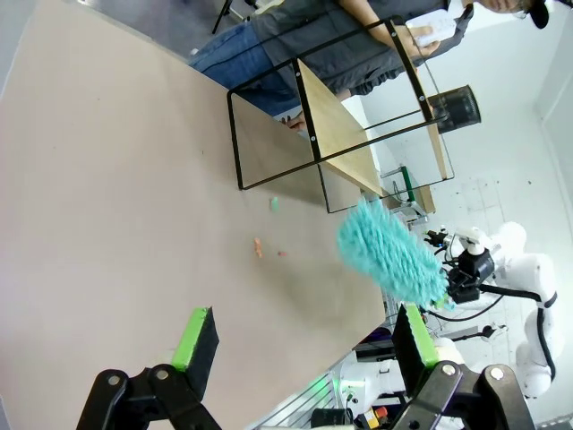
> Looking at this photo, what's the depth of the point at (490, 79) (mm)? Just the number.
2327
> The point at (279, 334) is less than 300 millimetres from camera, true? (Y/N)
N
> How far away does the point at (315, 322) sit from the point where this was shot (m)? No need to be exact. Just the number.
0.68
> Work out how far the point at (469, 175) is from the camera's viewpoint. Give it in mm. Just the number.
3251
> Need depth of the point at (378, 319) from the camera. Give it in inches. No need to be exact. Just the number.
42
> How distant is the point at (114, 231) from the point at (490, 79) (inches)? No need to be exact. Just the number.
123
